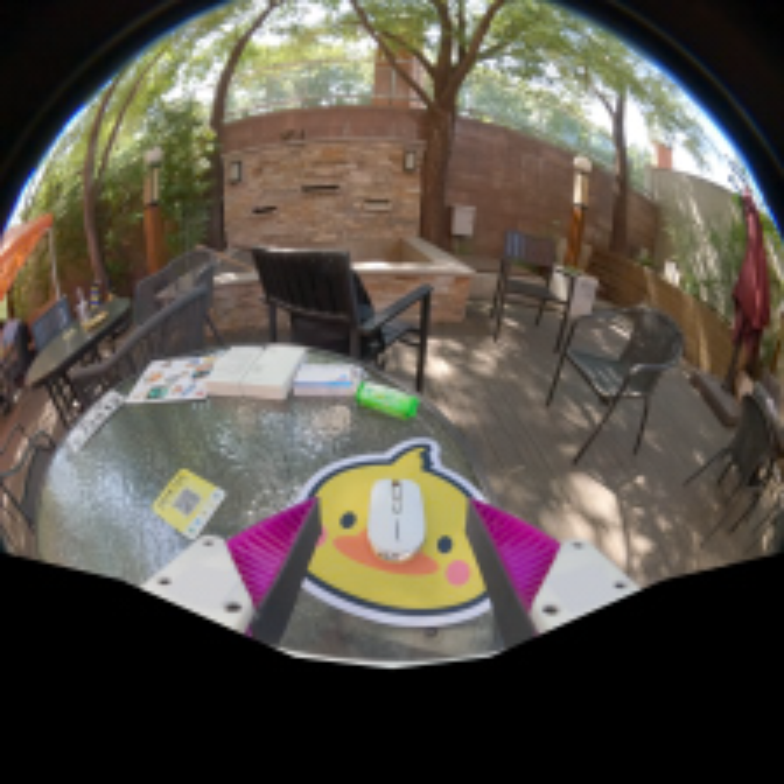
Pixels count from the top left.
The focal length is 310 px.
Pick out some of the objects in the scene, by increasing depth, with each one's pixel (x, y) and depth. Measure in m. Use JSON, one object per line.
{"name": "yellow duck mouse pad", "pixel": [442, 582], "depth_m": 0.248}
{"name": "white computer mouse", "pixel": [397, 523], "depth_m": 0.278}
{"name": "yellow QR code card", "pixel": [187, 502], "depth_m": 0.290}
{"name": "green bottle", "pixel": [390, 400], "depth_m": 0.447}
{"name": "open white book", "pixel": [257, 372], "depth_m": 0.473}
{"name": "colorful printed paper", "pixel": [169, 379], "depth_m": 0.484}
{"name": "black patio chair", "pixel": [180, 327], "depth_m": 0.748}
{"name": "black patio chair", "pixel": [327, 302], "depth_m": 0.952}
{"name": "black patio chair", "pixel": [169, 271], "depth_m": 1.619}
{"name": "black patio chair", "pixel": [537, 253], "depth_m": 2.227}

